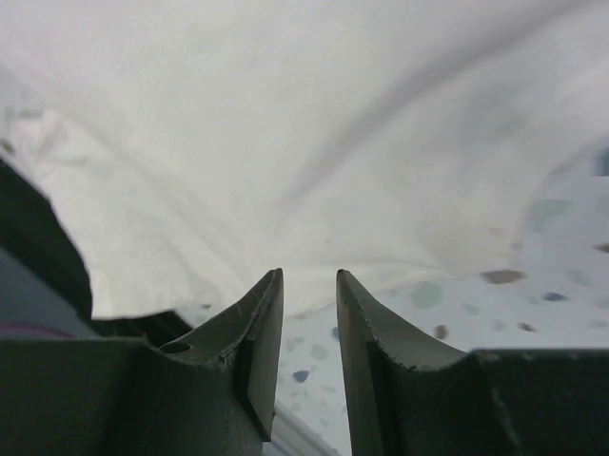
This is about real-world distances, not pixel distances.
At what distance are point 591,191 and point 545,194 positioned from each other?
1.9 centimetres

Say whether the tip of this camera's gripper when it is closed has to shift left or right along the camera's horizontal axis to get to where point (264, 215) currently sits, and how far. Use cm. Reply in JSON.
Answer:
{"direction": "left", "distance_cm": 3.1}

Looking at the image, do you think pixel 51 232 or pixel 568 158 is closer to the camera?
pixel 568 158

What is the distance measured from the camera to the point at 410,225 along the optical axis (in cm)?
21.9

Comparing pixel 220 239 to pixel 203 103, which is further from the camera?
pixel 220 239

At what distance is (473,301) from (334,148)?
12.8cm

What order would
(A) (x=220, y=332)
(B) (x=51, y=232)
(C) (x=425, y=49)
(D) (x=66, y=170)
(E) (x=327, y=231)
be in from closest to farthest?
(A) (x=220, y=332), (C) (x=425, y=49), (E) (x=327, y=231), (D) (x=66, y=170), (B) (x=51, y=232)

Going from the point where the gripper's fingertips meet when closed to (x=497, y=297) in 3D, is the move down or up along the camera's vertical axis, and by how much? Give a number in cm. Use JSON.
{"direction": "down", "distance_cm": 2.1}

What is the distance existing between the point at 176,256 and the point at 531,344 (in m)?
0.26

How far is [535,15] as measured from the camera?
5.91 inches

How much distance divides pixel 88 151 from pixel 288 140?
163 millimetres

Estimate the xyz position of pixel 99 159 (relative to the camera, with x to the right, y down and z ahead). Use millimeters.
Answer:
(-157, -55, 274)

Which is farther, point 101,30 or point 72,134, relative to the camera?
point 72,134

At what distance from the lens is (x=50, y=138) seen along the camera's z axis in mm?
280

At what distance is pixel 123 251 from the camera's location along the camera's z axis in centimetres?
32.3

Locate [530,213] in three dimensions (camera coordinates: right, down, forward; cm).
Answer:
(11.3, -1.1, 19.2)

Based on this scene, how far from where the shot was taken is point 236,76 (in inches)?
8.12

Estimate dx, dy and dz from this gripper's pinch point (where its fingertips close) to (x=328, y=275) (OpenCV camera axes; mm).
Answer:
(13, 11, 111)

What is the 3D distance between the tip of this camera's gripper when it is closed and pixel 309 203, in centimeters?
9.3

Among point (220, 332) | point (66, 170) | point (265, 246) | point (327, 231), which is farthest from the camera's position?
point (66, 170)

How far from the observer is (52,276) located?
37.5cm

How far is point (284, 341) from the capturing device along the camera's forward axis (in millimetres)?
314

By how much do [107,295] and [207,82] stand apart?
0.25 metres

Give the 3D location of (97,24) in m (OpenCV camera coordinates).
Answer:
(-0.126, -0.124, 0.217)

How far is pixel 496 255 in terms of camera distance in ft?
0.69

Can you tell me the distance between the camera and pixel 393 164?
7.99 inches

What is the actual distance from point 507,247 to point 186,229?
217mm
